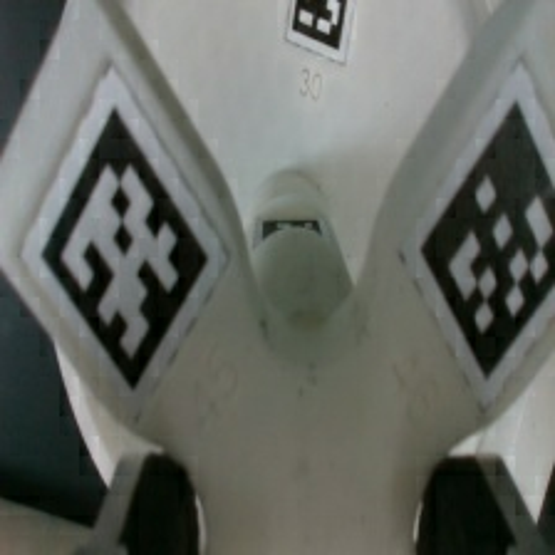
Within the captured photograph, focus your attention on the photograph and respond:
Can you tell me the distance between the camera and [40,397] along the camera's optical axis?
0.614ft

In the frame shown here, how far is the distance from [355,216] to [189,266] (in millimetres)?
111

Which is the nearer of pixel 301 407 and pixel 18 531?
pixel 301 407

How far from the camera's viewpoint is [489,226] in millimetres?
62

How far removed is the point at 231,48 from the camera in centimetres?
16.3

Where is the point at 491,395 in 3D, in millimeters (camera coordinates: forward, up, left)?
(69, -12, -37)

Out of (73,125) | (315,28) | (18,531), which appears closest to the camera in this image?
(73,125)

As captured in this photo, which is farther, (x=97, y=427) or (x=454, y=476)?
(x=97, y=427)

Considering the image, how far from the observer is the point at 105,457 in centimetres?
17.9

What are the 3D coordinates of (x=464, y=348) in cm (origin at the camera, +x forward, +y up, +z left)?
(6.7, -0.7, -3.1)

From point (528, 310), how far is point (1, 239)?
83 mm

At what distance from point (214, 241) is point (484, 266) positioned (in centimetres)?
4.3

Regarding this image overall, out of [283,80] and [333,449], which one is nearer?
[333,449]

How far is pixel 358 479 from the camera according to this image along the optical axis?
73 mm

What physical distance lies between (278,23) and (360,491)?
4.72 inches

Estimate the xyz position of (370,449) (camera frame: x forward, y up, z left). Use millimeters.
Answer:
(72, -18, -16)

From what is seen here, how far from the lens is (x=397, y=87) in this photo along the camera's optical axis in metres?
0.17

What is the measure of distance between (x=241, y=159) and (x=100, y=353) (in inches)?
4.27

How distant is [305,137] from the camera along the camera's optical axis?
0.555ft

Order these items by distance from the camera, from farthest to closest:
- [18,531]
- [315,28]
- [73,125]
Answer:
1. [18,531]
2. [315,28]
3. [73,125]

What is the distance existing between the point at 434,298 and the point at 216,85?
4.83 inches

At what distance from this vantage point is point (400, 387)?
6.9 centimetres

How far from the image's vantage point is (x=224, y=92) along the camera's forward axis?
6.52 inches
